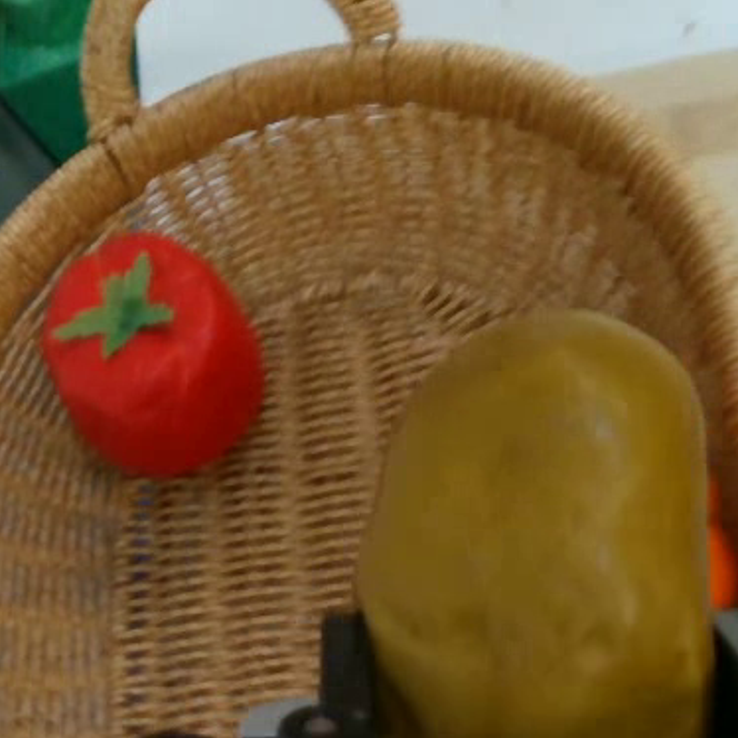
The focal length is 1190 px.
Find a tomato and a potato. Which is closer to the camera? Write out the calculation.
Tomato: at (154, 360), depth ≈ 36.5 cm
Potato: at (537, 585), depth ≈ 15.8 cm
Comparison: 15.8 < 36.5
Closer to the camera: potato
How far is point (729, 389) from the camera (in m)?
0.300
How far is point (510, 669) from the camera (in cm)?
15.8
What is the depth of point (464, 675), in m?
0.161
